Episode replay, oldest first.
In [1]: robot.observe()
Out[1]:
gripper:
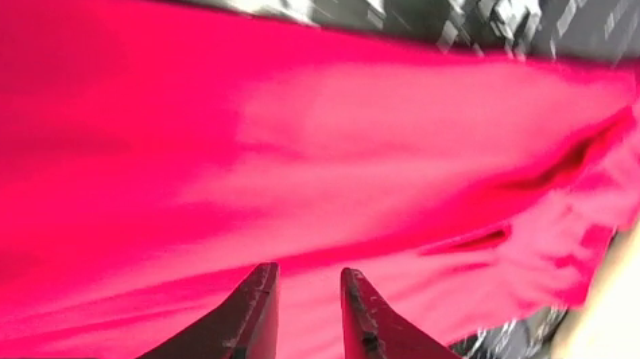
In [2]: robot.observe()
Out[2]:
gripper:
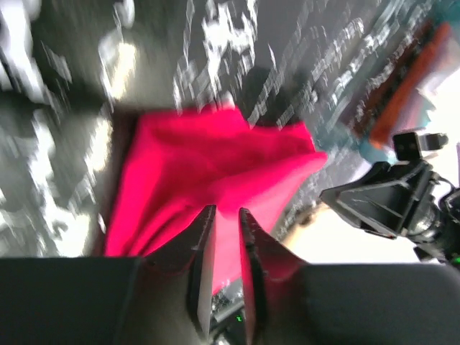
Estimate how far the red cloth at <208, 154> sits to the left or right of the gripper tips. left by 1.5 cm
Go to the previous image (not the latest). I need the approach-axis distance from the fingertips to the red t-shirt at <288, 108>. approximately 6.0 cm
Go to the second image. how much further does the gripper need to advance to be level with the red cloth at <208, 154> approximately 6.2 cm
